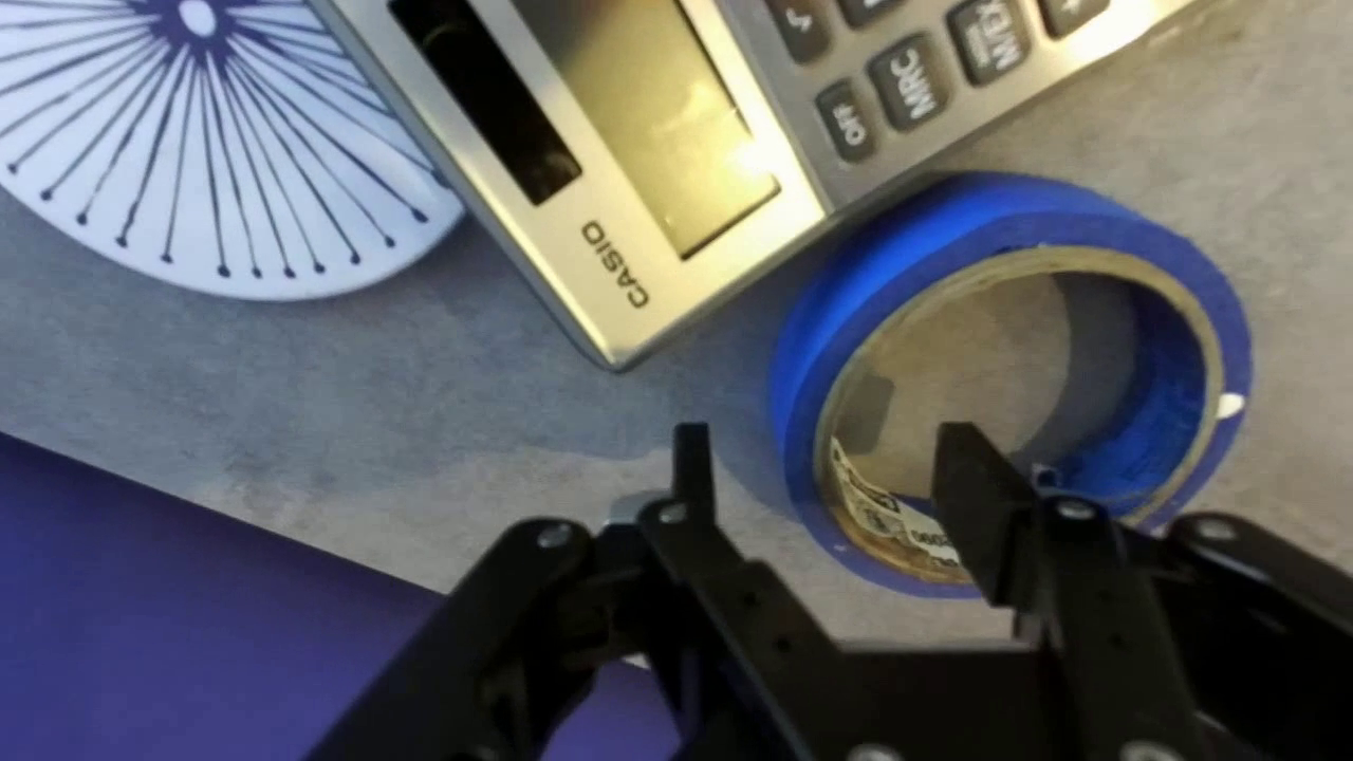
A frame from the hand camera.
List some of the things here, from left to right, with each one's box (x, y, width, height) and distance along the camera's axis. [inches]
1. white round coaster: [0, 0, 463, 300]; 5.4 in
2. silver calculator: [312, 0, 892, 370]; 5.0 in
3. blue tape roll: [771, 173, 481, 424]; 6.4 in

